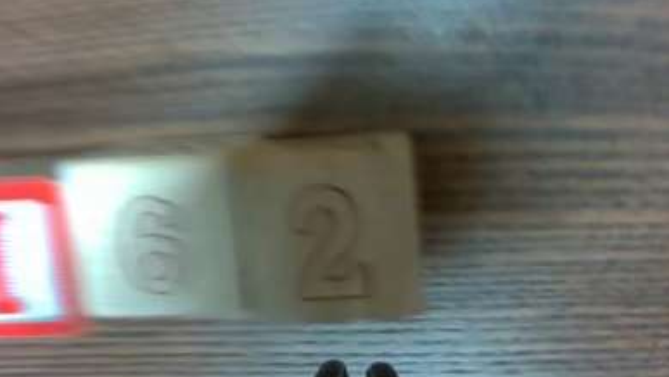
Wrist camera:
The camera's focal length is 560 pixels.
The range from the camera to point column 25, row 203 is 9.9 cm.
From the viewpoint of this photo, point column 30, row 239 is 10.1 cm away.
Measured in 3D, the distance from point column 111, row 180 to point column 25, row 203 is 1.7 cm.
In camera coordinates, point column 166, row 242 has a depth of 9.8 cm.
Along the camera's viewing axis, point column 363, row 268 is 9.1 cm out.
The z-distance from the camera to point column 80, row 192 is 9.8 cm.
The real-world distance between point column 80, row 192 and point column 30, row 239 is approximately 1.3 cm.
